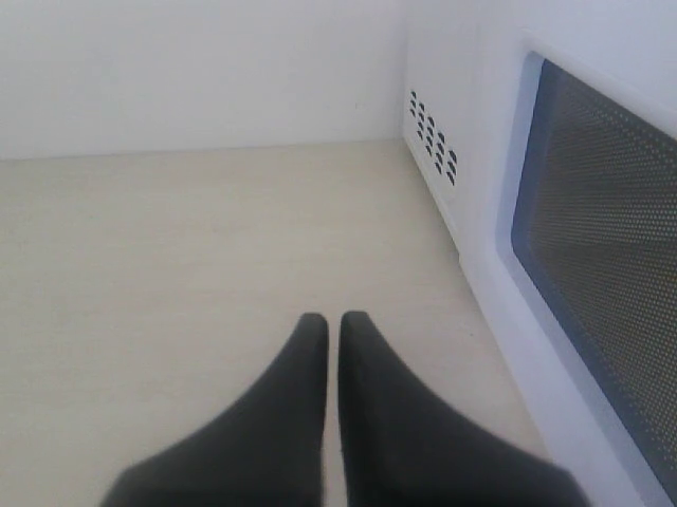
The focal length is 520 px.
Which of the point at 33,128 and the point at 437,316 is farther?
the point at 33,128

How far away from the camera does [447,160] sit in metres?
0.436

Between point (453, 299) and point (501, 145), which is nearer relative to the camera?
point (501, 145)

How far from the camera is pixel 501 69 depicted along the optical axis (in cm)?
30.8

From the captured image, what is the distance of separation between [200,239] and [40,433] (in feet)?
0.702

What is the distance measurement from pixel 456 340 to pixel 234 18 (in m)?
0.396

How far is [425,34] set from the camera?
1.628 feet

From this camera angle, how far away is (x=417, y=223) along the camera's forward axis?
50.3cm

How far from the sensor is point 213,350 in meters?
0.373

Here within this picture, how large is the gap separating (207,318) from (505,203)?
233 mm

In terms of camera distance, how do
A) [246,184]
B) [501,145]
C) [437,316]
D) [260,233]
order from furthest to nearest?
1. [246,184]
2. [260,233]
3. [437,316]
4. [501,145]

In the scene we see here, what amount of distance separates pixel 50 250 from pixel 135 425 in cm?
23.6

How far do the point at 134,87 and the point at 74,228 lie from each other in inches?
6.93

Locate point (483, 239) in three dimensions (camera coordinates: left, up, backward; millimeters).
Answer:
(-103, -6, -366)

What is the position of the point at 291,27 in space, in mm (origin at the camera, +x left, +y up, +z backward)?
(48, 215, -557)

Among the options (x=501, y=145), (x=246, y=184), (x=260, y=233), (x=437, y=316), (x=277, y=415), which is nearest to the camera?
(x=277, y=415)

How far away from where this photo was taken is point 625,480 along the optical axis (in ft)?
0.743

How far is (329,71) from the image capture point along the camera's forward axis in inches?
23.20

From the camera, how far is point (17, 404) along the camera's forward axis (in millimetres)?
339

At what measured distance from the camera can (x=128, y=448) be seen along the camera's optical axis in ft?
1.015

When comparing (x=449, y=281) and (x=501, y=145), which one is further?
(x=449, y=281)

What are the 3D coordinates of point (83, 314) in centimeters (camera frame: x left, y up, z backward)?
(19.8, -6.6, -41.0)

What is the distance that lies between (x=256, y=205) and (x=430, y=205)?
0.179 meters
